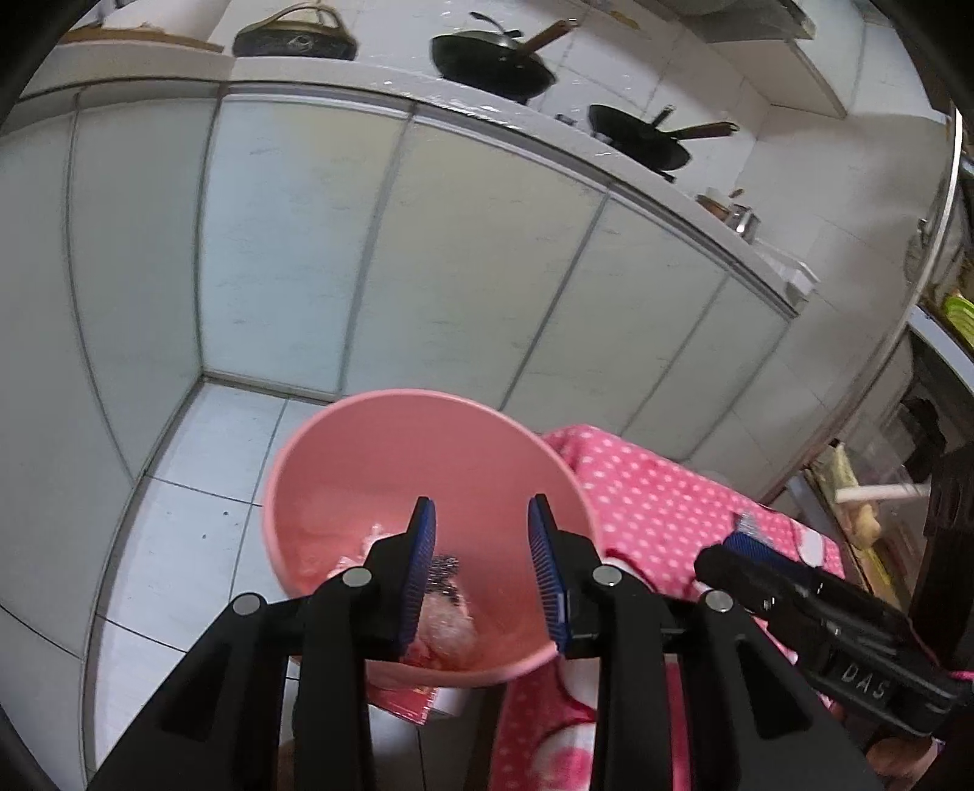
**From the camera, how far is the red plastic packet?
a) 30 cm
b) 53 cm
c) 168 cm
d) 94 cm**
a

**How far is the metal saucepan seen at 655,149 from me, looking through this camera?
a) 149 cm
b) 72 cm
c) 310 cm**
b

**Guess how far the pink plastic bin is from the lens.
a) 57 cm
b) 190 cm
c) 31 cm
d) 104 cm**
c

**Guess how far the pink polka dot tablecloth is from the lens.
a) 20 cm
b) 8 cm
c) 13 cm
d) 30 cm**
d

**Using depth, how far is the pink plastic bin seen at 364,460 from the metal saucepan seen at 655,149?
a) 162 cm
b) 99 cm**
b

